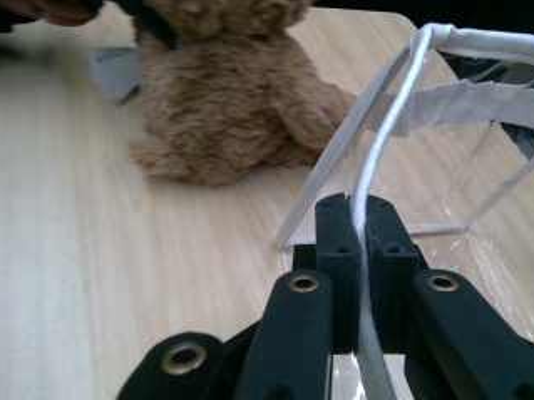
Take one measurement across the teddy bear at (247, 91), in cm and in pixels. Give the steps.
Actual span: about 16.0 cm
Edge pixels: (139, 91), (344, 91)
Span in the image = 344 - 139 = 205 px
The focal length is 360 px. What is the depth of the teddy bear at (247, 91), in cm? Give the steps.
Depth = focal length * actual span / span in the image = 360 * 16.0 / 205 = 28.1 cm
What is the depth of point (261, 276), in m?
0.29
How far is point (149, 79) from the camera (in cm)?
27.5
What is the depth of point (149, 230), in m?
0.28
